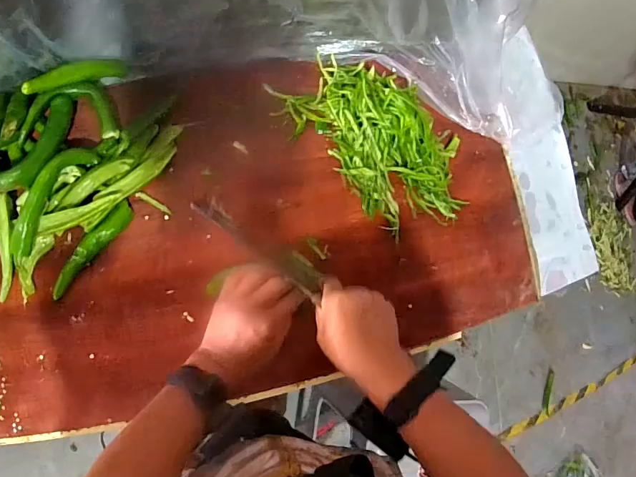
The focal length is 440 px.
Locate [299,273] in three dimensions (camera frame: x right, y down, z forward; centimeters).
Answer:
(-2.1, 3.9, 49.8)

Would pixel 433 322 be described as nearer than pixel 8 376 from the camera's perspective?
No

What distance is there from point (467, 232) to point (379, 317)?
232mm

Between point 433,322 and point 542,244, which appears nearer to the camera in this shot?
point 433,322

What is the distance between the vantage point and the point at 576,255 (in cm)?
64.4

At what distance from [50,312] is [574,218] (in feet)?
2.557

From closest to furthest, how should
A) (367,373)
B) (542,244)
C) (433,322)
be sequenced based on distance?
(367,373), (433,322), (542,244)

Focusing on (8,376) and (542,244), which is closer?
(8,376)

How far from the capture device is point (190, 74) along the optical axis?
49.0cm

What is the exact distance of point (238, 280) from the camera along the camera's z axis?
45.9 cm

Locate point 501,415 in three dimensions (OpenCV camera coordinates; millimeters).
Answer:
(663, 604, 1362)

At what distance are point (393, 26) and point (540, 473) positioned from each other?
171.8cm

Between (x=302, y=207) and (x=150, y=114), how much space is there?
211 millimetres

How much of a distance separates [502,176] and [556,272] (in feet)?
0.580

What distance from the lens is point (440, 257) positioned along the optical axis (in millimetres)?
551

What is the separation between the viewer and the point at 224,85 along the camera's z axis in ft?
1.646

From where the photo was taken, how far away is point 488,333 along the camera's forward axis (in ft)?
4.417

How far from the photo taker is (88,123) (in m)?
0.447

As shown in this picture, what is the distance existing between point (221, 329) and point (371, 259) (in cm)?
19.8

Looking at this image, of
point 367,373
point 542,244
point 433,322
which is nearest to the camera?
point 367,373

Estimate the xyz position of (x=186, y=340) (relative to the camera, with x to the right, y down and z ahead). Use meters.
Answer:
(-0.144, 0.113, 0.461)

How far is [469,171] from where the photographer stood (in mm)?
585

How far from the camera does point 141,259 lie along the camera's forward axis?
454mm
